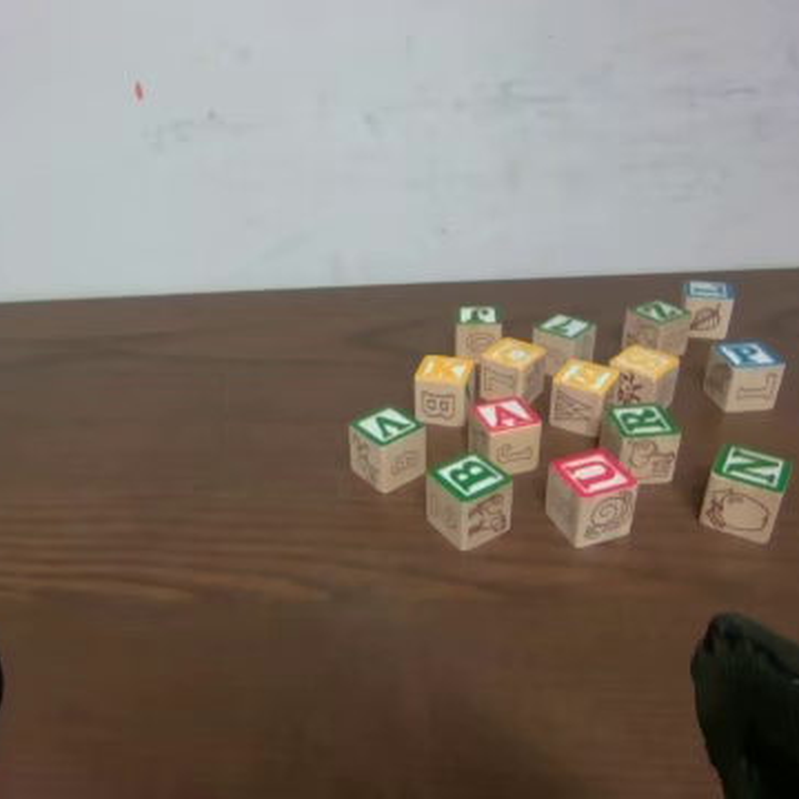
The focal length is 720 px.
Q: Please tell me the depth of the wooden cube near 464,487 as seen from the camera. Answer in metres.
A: 0.330 metres
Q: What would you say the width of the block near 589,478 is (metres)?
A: 0.043 metres
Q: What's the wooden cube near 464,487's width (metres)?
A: 0.039 metres
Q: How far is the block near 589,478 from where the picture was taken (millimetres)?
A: 328 millimetres
